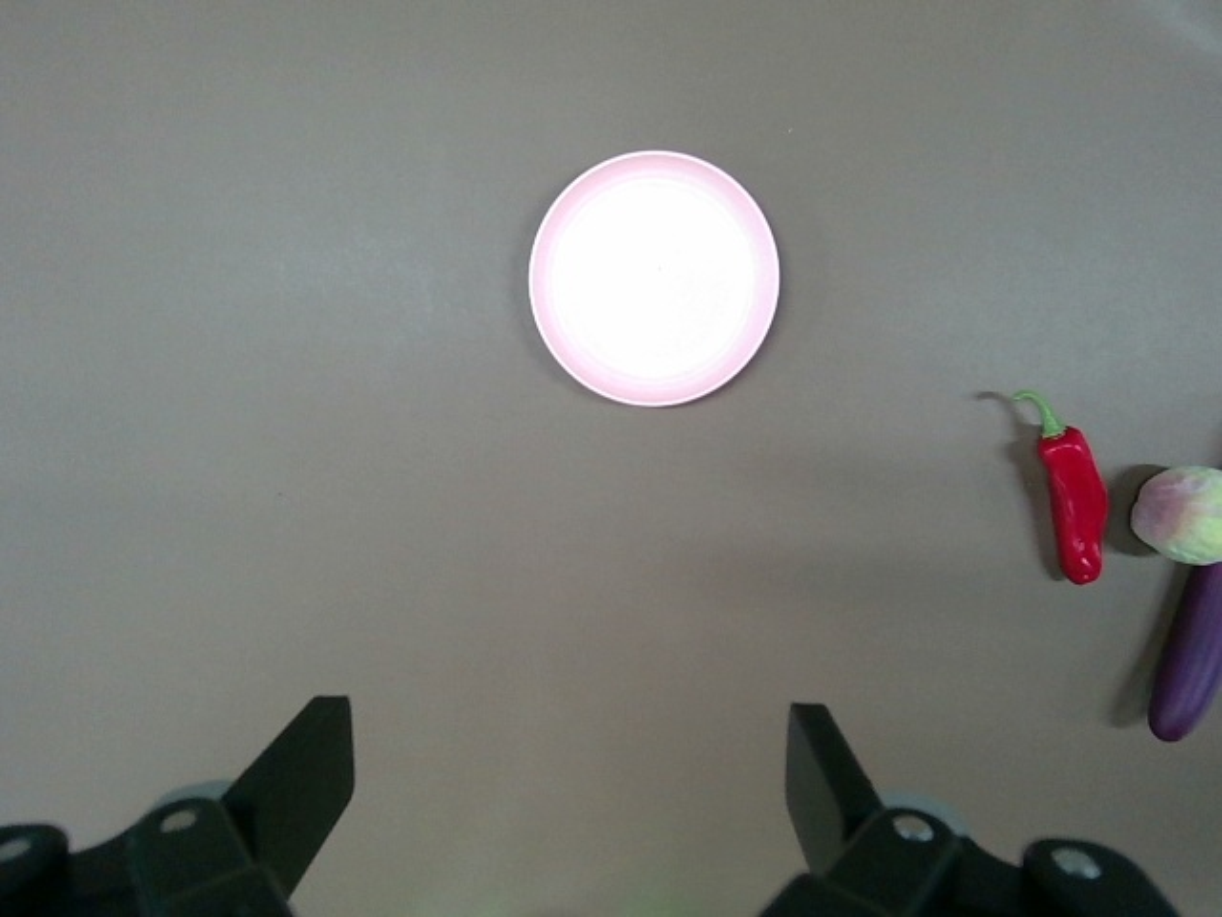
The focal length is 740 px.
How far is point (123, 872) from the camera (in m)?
0.098
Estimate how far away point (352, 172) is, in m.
0.601
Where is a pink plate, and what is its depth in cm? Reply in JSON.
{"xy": [653, 281], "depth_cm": 60.1}
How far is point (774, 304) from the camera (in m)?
0.589
